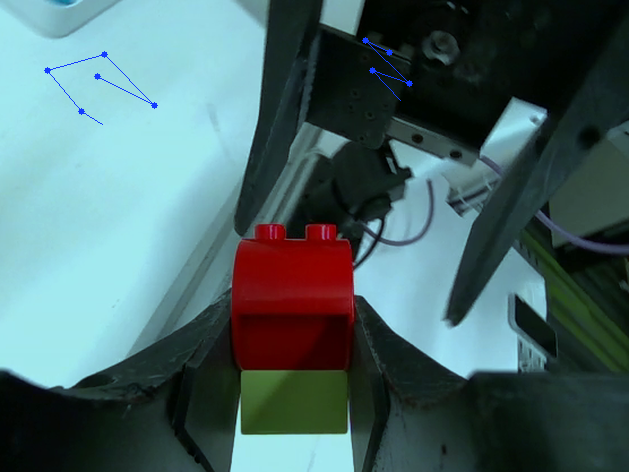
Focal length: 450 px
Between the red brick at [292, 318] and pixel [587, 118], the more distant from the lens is pixel [587, 118].
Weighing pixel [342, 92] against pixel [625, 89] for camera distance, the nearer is pixel [625, 89].
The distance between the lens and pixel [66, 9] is 44.2 cm.
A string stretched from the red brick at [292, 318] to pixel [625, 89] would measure 13.1 cm.
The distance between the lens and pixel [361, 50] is 18.9 cm.
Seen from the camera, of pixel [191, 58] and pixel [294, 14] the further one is pixel [191, 58].
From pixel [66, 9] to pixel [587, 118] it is 48.3 cm.
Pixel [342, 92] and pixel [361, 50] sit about 2.1 cm from each other.
